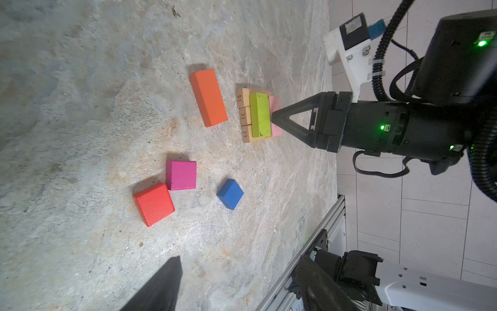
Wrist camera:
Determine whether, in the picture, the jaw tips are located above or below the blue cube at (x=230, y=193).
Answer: below
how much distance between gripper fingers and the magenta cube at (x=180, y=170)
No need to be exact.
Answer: 123 millimeters
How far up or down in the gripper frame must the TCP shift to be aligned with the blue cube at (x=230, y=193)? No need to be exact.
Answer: down 53 millimeters
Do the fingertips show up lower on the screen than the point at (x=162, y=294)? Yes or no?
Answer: no
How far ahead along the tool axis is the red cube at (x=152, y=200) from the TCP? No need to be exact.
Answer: 78 millimeters
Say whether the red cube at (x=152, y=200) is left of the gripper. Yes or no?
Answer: yes
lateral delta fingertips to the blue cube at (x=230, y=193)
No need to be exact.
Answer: left 10 millimeters
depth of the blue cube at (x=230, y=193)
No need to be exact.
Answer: 242 millimeters
